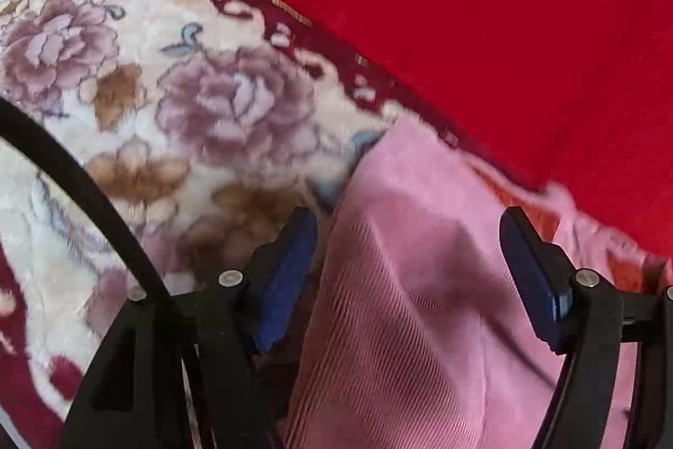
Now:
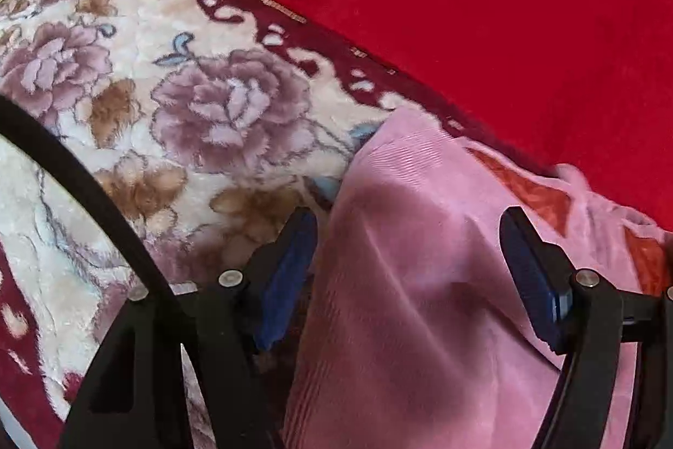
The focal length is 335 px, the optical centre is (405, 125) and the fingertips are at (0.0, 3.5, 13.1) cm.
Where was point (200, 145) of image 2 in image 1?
[204, 138]
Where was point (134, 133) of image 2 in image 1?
[139, 119]
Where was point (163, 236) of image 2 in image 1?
[164, 225]
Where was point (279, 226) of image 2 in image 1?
[279, 225]
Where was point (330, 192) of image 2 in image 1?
[332, 195]
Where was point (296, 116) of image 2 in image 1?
[300, 118]
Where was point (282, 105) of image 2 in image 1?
[286, 106]
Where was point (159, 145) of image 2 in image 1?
[164, 134]
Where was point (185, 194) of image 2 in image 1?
[187, 185]
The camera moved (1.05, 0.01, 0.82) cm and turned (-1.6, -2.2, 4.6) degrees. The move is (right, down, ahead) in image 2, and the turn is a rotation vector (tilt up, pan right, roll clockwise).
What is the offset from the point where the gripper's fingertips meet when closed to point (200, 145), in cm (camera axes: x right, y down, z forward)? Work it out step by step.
Same point in image 1: (204, 138)
Lens distortion: too large to triangulate
Depth ≈ 19.1 cm
Right of the camera ≈ -13.5 cm
Down from the camera ≈ 1.3 cm
Offset = (right, down, depth) - fingertips = (-13.5, 1.3, 19.1) - (0.0, 3.5, 13.1) = (-13.5, -2.2, 6.0) cm
Would closing now pinch that exact spot? no
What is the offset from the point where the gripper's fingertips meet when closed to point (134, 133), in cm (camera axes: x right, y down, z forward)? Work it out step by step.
Same point in image 1: (139, 119)
Lens distortion: too large to triangulate
Depth ≈ 17.0 cm
Right of the camera ≈ -18.2 cm
Down from the camera ≈ 0.5 cm
Offset = (right, down, depth) - fingertips = (-18.2, 0.5, 17.0) - (0.0, 3.5, 13.1) = (-18.2, -3.0, 3.9) cm
Would closing now pinch that exact spot? no
